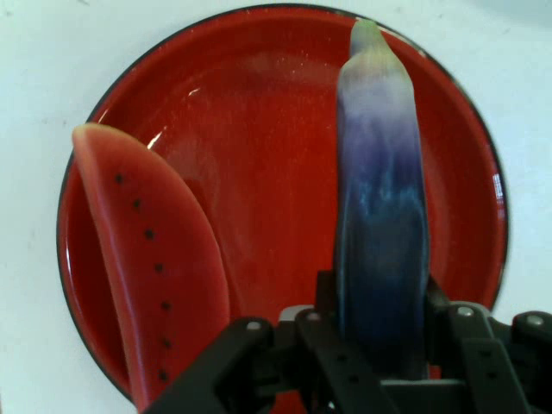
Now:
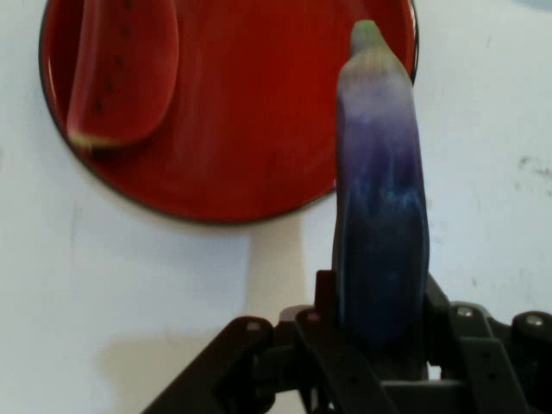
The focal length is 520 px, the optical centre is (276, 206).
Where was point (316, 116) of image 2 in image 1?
hidden
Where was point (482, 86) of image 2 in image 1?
out of view
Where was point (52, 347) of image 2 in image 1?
out of view
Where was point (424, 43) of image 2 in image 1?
[488, 123]
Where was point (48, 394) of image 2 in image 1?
out of view
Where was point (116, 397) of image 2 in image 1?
out of view
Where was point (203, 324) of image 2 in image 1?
out of view
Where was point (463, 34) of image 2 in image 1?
[529, 96]
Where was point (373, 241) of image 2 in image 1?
moved
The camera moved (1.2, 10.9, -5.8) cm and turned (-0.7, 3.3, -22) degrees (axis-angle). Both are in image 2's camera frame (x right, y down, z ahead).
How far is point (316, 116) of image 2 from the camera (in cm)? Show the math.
In image 1: hidden, so can't triangulate
Depth by eye ≈ 35.8 cm
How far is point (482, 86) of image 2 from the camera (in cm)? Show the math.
In image 1: out of view, so can't triangulate
Depth by eye ≈ 36.1 cm
